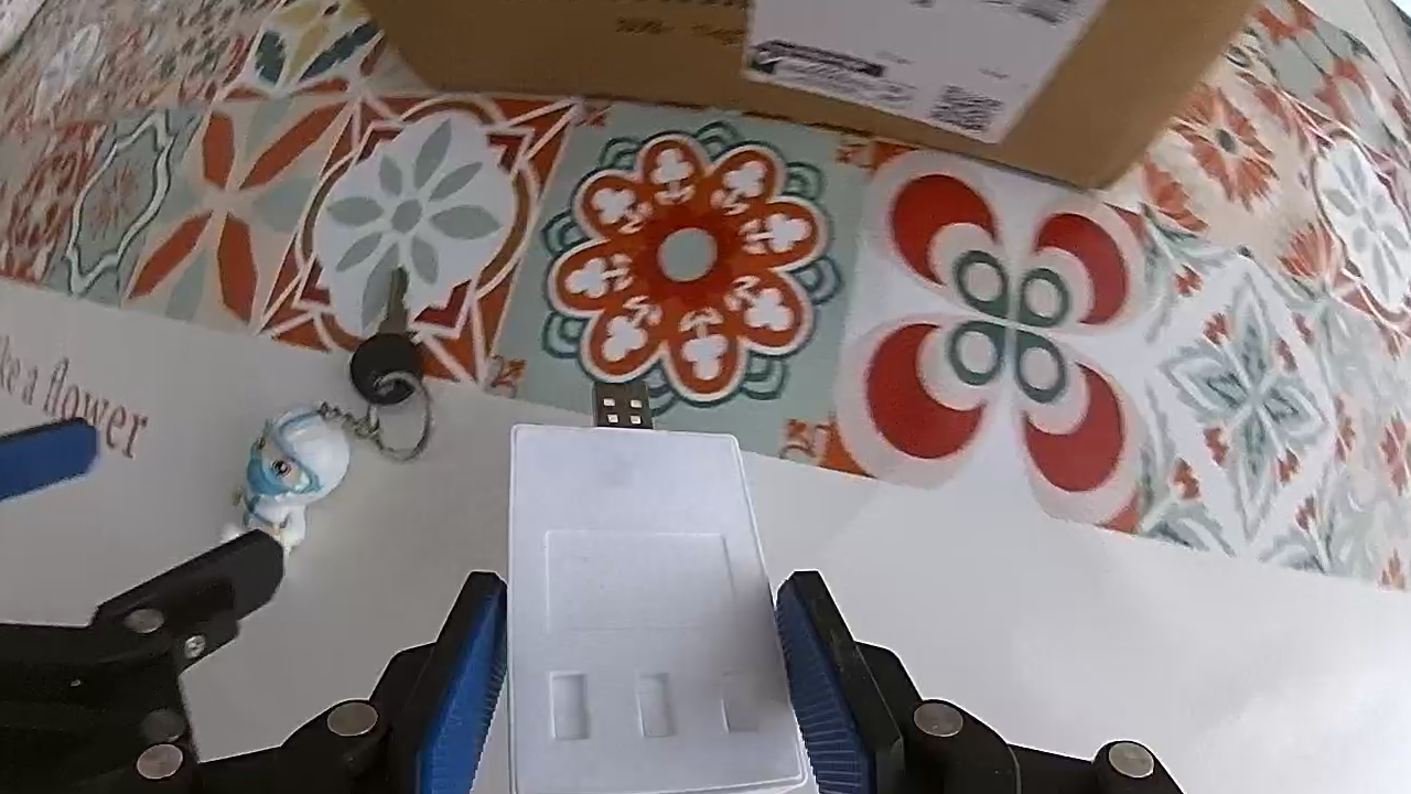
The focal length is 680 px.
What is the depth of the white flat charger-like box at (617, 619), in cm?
11.8
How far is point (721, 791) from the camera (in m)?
0.095
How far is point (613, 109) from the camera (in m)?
0.197
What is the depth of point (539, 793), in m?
0.092
